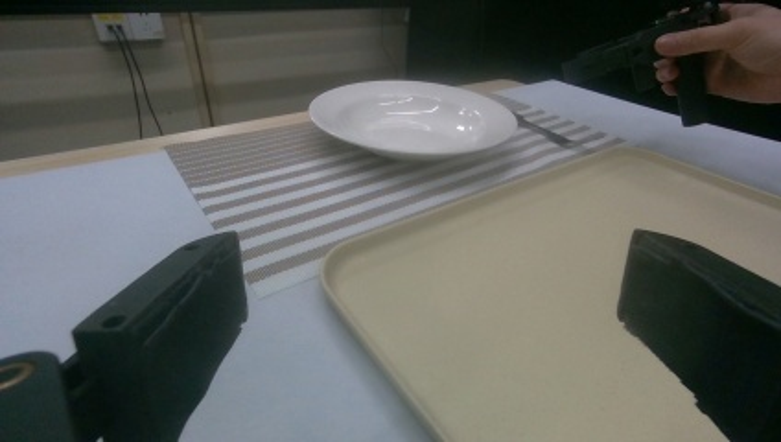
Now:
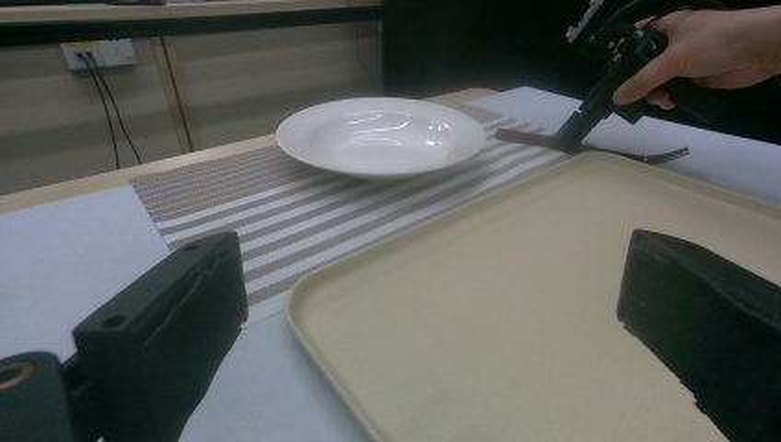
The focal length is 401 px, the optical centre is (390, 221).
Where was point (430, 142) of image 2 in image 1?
[460, 127]
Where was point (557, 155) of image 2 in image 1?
[586, 148]
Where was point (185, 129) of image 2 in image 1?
[207, 107]
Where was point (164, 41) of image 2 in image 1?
[192, 18]
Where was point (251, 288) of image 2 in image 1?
[285, 254]
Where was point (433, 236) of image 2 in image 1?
[463, 217]
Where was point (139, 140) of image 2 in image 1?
[162, 116]
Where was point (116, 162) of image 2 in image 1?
[140, 135]
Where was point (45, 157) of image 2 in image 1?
[72, 126]
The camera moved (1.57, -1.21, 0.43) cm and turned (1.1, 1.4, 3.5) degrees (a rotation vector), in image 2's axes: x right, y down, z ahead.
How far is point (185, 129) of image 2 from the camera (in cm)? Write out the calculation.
Same point in image 1: (207, 107)
Lens distortion: small
With the camera's turn undone = (207, 107) rotated by (-1.1, -1.4, -3.5) degrees = (190, 126)
Disparity in x = 190 - 185 = 5 px, too small to triangulate
Depth by eye ≈ 139.3 cm
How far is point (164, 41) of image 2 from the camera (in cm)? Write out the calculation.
Same point in image 1: (192, 18)
Lens distortion: small
With the camera's turn undone = (192, 18) rotated by (-1.1, -1.4, -3.5) degrees = (170, 38)
Disparity in x = 170 - 164 = 6 px, too small to triangulate
Depth by eye ≈ 125.1 cm
